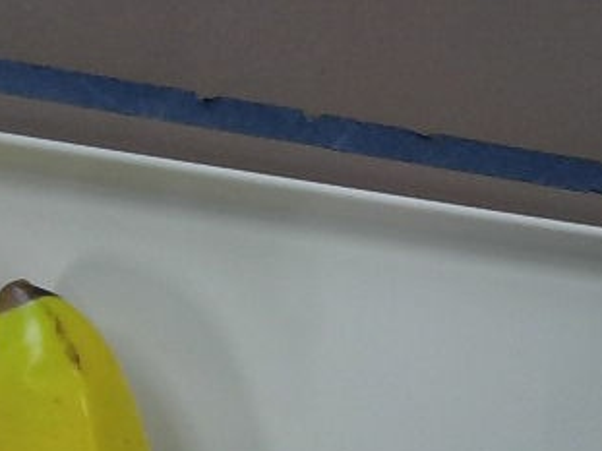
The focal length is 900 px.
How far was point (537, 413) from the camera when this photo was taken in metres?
0.25

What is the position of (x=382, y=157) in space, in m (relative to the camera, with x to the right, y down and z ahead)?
(0.024, -0.020, 0.261)

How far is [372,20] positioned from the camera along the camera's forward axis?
26.5 centimetres

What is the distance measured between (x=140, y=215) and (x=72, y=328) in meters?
0.04

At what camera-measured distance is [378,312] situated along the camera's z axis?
25.4 cm

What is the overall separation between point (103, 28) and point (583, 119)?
142 mm

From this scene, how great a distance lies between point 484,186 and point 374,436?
7.8 centimetres

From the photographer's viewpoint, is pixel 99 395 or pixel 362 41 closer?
pixel 99 395

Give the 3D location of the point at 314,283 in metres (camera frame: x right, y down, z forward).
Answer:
(0.004, 0.016, 0.255)

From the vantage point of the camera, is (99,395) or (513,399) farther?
(513,399)

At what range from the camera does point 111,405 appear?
22.3 centimetres

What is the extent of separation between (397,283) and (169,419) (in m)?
0.07

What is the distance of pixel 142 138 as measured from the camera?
261 mm

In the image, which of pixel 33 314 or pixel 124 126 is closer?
pixel 33 314

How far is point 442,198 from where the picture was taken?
0.26 metres

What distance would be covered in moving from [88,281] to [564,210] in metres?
0.14

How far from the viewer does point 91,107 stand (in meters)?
0.26

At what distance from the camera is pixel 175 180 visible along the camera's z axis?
25.4 cm

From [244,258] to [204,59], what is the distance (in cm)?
5.9

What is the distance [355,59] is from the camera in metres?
0.26

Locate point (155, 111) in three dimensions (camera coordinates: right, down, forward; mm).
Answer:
(-41, -33, 262)
